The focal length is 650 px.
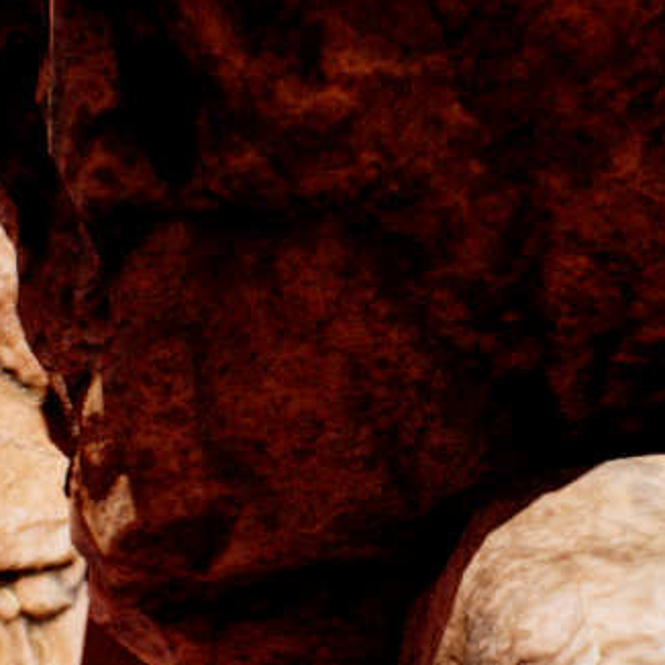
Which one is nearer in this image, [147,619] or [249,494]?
[249,494]

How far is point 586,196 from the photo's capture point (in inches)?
146

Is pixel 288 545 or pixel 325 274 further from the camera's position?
pixel 288 545

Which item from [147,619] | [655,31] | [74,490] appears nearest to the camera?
[655,31]

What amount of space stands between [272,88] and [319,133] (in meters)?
0.29

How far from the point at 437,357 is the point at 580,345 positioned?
0.94 metres

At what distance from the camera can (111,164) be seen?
382 cm

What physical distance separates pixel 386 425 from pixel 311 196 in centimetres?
148

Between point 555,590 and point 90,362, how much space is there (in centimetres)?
441

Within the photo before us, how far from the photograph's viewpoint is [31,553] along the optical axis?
38.5 feet

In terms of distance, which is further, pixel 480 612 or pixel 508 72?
pixel 508 72

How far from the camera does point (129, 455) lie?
4.33 m

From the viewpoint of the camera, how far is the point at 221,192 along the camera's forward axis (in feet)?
12.8

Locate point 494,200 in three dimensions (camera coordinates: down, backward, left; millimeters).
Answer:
(-751, -3813, -964)

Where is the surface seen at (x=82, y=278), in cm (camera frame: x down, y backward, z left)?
(-38, -537, 187)

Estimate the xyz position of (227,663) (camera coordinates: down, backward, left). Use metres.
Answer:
(2.87, -5.51, 0.89)

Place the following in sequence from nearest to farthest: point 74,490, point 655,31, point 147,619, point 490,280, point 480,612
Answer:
point 480,612 → point 655,31 → point 490,280 → point 74,490 → point 147,619

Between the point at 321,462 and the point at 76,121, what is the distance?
2333mm

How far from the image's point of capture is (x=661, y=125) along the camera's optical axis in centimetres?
356

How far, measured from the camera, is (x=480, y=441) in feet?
14.4

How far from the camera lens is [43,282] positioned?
857 centimetres

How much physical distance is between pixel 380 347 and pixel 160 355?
1337 mm

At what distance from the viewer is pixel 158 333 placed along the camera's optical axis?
4099 millimetres
